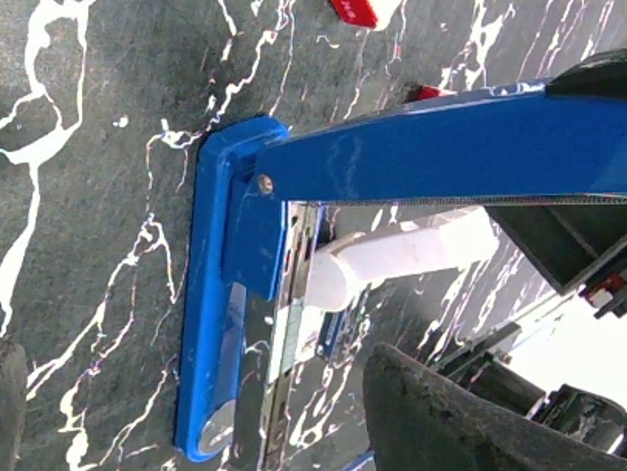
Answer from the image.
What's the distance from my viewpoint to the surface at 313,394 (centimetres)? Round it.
37 centimetres.
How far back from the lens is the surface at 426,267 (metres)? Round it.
0.24 metres.
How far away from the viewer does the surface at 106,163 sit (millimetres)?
170 millimetres.
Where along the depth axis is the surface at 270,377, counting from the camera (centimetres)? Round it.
23 centimetres.
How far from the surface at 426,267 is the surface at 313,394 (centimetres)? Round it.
15 centimetres.
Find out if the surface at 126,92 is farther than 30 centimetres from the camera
No.
